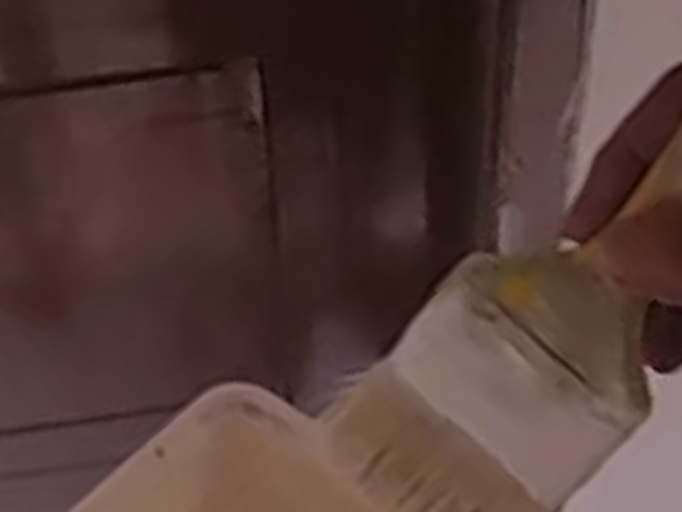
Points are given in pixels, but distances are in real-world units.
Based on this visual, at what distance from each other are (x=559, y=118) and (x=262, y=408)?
375 mm

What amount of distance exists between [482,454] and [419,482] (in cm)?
2.0

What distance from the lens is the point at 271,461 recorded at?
0.512m

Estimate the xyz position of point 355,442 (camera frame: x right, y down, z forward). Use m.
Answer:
(0.004, 0.052, 0.403)

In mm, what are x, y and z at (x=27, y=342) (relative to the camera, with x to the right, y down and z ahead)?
(-267, 73, 1242)

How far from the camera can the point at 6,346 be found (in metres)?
1.243

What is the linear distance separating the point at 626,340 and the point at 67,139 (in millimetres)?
866

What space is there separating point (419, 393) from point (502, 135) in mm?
467

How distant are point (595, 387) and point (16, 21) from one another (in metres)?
0.471

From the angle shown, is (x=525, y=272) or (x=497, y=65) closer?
(x=525, y=272)

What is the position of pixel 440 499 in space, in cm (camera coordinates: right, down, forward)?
(2.7, 6.6, 39.8)

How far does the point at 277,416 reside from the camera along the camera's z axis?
520 millimetres

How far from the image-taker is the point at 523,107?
831 mm

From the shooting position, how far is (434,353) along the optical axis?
39.1cm

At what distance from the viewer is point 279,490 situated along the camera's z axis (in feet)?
1.667

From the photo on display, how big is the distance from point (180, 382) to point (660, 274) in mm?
924

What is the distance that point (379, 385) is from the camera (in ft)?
1.306

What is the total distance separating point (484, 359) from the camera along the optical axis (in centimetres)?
38.5

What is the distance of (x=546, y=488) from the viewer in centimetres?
38.7
